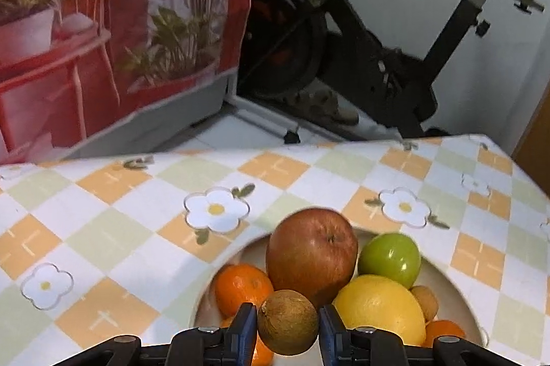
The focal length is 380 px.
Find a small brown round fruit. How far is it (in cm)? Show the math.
Position in the image: (287, 321)
Opposite edges: (288, 289), (288, 356)
Size in pixels = 356 - 289 = 67 px
True size ≈ 2.6 cm
Distance = focal length × true size / size in pixels = 380 × 2.6 / 67 = 14.7 cm
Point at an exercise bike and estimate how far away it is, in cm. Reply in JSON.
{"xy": [374, 47], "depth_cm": 89.4}
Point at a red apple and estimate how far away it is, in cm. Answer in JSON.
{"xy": [312, 255], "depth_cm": 22.9}
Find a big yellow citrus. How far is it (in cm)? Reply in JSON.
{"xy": [378, 309], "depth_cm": 20.2}
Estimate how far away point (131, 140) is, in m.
0.959
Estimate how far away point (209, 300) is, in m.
0.232
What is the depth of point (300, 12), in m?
1.038
